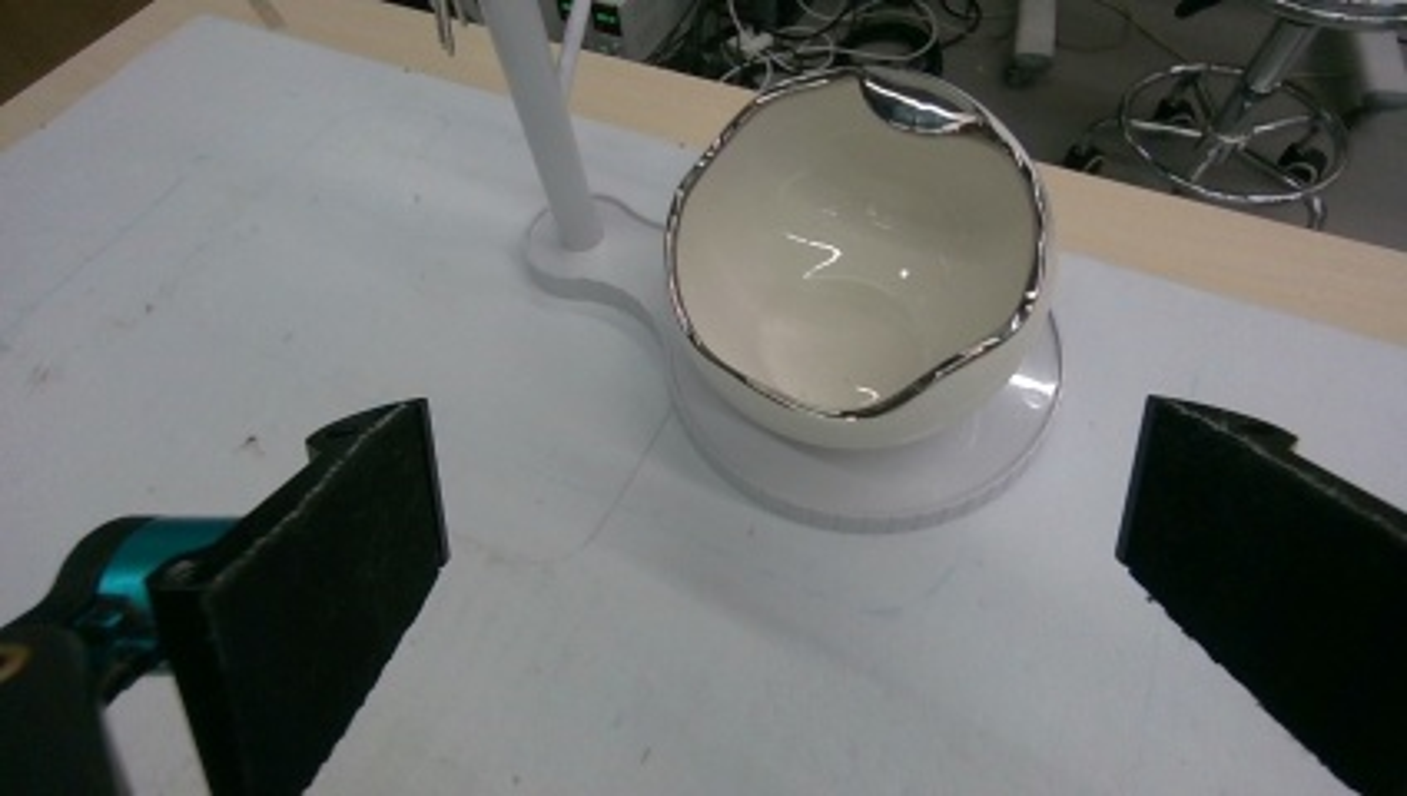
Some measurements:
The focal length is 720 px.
1. Width of the white bowl at (857, 247) please. Give it in centimetres. Return JSON.
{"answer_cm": 12.2}
2. please estimate depth for the white bowl at (857, 247)
Give it in centimetres. Return JSON.
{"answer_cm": 29.8}
